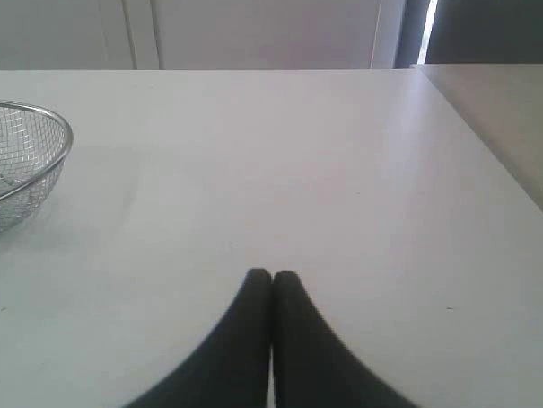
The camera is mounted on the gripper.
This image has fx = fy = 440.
**Checking: how far is point (96, 240) from my camera right now, in inches? Tell me briefly.**
Around 15.3 inches.

**Tell me how far into the scene point (181, 390) sits, measured from the camera. I need it in inches. Tell me briefly.**
About 2.6 inches from the camera.

**Is point (105, 314) less than 20 inches from the camera?**
yes

**Point (211, 234) is it farther from camera than point (453, 154)?**
no

**Tell me the distance from the viewpoint to point (507, 261). I need it in inches. Tell me briefly.**
That's 14.1 inches.

**Tell me the distance between the camera and point (89, 158). I need it in inches. Tell me briefly.**
19.6 inches from the camera.

